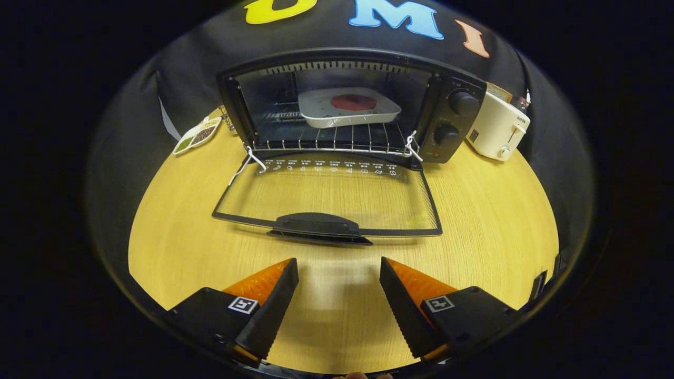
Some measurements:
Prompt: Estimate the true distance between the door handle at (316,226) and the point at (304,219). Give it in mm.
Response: 15

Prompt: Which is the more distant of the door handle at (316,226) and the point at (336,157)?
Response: point at (336,157)

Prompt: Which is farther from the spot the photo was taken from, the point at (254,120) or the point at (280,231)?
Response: point at (254,120)

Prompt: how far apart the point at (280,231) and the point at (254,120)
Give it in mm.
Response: 188

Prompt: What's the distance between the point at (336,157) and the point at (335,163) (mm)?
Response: 11

